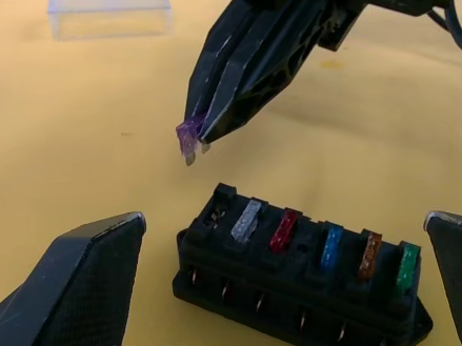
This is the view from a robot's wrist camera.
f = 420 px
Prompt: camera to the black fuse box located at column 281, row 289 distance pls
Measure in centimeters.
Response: Its depth is about 15.7 cm.

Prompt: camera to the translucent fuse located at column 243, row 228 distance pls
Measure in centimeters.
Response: Its depth is about 16.3 cm.

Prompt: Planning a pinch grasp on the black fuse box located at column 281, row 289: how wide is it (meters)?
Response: About 0.049 m, judging by the image.

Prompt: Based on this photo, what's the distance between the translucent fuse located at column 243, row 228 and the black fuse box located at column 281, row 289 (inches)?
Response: Approximately 1.1 in.

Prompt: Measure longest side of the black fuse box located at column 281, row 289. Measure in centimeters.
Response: It's 10.5 cm long.

